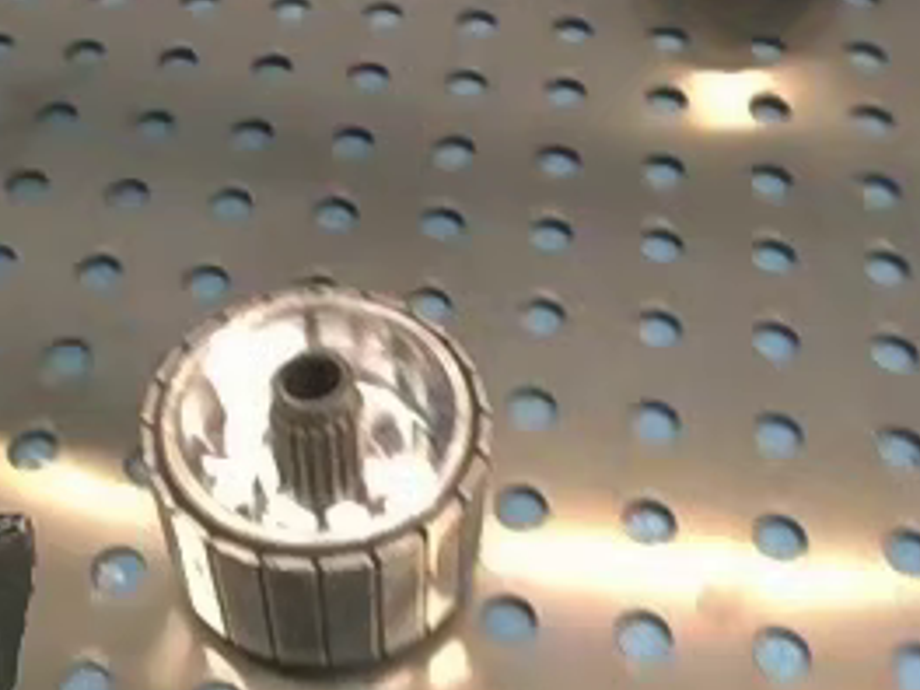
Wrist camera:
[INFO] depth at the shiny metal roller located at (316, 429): 15.3cm
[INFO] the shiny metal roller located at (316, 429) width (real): 3.8cm
